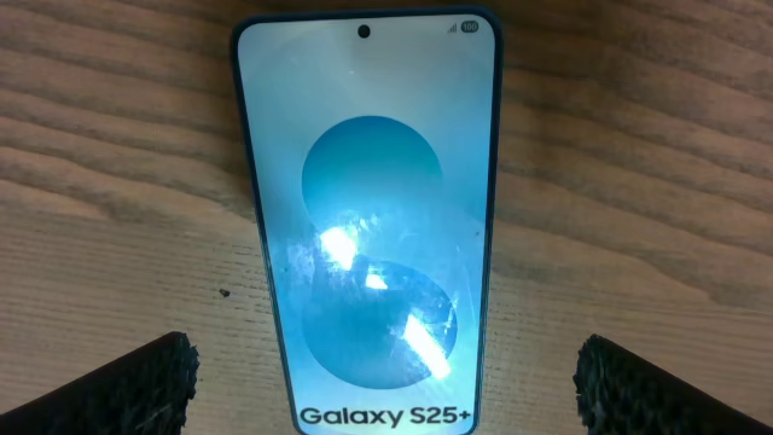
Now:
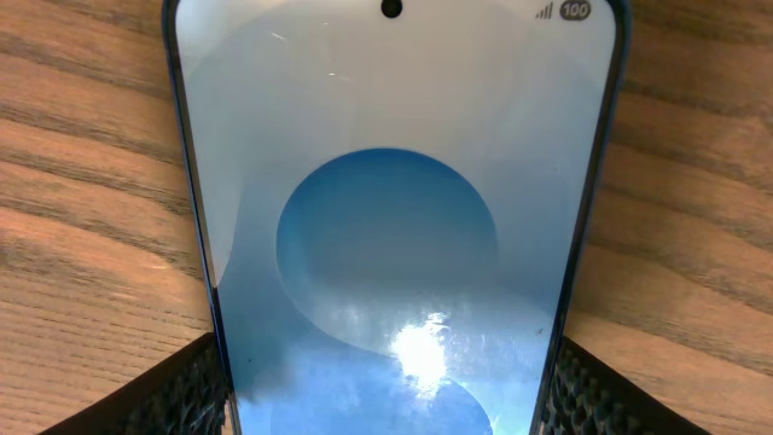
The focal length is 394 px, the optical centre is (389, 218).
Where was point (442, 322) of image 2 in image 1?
[411, 230]
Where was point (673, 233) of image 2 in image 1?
[556, 160]
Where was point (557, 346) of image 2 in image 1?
[489, 243]
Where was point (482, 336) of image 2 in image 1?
[438, 239]
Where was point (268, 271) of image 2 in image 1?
[291, 201]
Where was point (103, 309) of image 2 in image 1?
[178, 245]
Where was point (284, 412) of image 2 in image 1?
[307, 305]
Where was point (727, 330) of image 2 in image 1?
[607, 227]
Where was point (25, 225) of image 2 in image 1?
[128, 187]
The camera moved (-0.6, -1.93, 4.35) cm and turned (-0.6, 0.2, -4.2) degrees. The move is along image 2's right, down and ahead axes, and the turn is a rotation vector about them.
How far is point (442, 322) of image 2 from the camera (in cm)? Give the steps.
Same point in image 1: (411, 230)
Lens distortion: small
Corrected for the turn = (411, 230) rotated by (0.6, -0.2, 4.2) degrees = (409, 227)
Parallax in y = 227 - 322 = -95 px
Pixels from centre = 227 - 218 = 9 px
Depth = (focal length · move down - pixels from centre · move ahead) / parallax = (394 · (-1.93) - 9 · 4.35) / (-95) = (-760.42 - 39.15) / (-95) = -799.57 / (-95) = 8.4 cm
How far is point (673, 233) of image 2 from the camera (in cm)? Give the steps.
Same point in image 1: (556, 160)
Lens distortion: small
Corrected for the turn = (556, 160) rotated by (0.6, -0.2, 4.2) degrees = (559, 168)
Parallax in x = 559 - 673 = -114 px
Pixels from centre = 559 - 389 = 170 px
Depth = (focal length · move right - pixels from centre · move ahead) / parallax = (394 · (-0.6) - 170 · 4.35) / (-114) = (-236.4 - 739.5) / (-114) = -975.9 / (-114) = 8.6 cm
